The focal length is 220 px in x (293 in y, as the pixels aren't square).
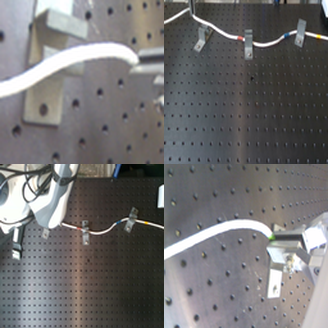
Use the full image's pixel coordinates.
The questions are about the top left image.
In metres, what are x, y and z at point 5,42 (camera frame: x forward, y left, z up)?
(0.141, 0.052, 0.020)

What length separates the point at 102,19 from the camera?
7.36 inches

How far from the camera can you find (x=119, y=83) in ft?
0.678

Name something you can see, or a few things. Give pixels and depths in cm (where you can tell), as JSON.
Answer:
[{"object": "cable", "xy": [69, 57]}, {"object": "grey clip", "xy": [67, 23], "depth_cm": 13.5}]

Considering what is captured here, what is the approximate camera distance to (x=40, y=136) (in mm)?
156

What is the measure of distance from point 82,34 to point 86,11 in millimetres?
42

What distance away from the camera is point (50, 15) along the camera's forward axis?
0.128 metres

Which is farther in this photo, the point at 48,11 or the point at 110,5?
the point at 110,5

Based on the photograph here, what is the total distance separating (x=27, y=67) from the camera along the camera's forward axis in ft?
0.489

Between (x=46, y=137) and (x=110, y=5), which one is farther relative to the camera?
(x=110, y=5)

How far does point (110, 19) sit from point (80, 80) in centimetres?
5.2

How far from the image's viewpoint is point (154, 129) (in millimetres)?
230

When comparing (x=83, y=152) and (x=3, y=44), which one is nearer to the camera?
(x=3, y=44)

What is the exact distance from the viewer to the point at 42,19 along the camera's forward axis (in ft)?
0.445

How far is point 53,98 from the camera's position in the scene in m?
0.157

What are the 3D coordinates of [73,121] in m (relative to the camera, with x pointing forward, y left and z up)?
(0.172, 0.007, -0.023)

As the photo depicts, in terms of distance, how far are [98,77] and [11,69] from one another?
75 millimetres

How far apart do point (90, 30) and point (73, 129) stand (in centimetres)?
6.3
